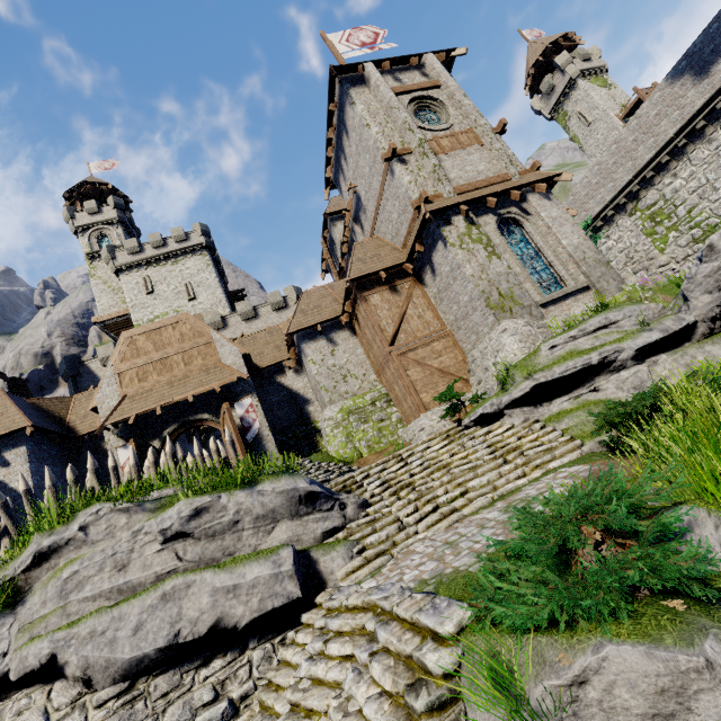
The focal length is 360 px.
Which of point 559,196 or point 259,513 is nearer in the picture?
point 259,513

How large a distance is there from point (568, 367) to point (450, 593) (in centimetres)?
818

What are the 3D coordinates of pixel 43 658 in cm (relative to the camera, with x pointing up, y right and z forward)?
(-500, -532, 605)

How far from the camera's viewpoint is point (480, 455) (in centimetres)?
1029

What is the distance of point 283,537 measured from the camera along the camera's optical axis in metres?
8.23

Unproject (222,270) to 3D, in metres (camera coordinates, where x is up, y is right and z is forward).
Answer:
(12.37, -19.06, 49.78)

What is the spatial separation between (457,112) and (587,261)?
30.9 feet

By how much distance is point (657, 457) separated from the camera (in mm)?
4297

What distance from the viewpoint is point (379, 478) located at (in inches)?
431

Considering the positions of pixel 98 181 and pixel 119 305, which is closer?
pixel 119 305

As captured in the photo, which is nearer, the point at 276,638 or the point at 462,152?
the point at 276,638

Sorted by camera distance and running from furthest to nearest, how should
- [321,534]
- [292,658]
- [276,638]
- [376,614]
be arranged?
[321,534] > [276,638] > [292,658] > [376,614]

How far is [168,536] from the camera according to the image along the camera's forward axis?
746cm

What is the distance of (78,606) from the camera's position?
6.75 meters

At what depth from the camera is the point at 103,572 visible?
7098 mm

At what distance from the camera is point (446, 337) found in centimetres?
1582

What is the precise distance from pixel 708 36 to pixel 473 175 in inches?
531

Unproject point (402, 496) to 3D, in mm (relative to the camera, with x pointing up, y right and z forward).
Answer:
(-3701, 1152, 9828)

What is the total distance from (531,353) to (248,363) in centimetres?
1283

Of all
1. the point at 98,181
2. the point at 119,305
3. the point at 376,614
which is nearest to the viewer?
the point at 376,614

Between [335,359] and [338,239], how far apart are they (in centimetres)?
1068

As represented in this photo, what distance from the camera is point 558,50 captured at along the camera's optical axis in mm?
48969

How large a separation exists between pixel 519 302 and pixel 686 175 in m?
16.0
